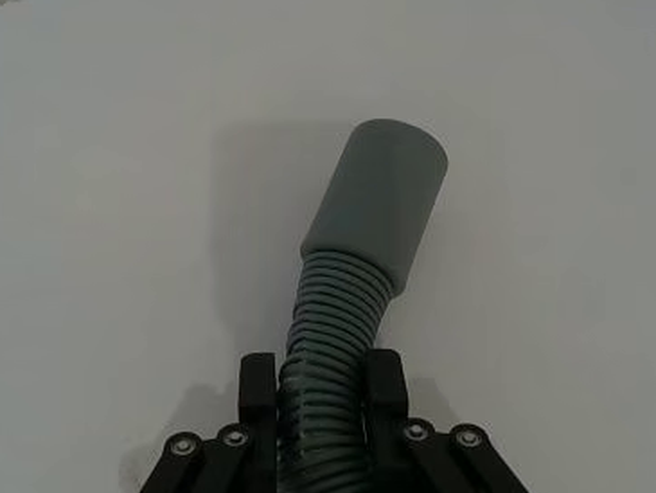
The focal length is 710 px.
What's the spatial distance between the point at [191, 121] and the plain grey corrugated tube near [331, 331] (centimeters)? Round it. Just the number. 9
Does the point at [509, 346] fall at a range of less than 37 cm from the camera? yes
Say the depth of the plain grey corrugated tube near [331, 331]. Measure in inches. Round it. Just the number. 7
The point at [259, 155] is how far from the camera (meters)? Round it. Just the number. 0.21
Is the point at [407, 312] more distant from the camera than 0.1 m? yes
